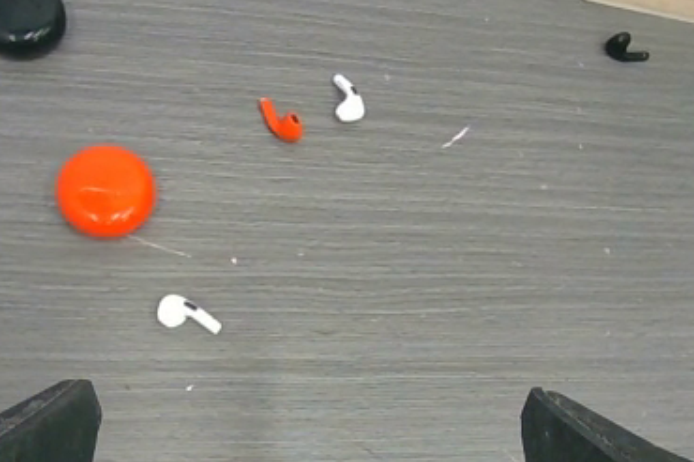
### How much lateral travel brings the tool tip in line with the white earbud @ (x=186, y=314)? A rough figure will do.
0.06 metres to the left

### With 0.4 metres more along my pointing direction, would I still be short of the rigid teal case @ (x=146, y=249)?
rigid teal case not visible

### Under 0.1 metres from my fingertips to the red case @ (x=105, y=190)?
no

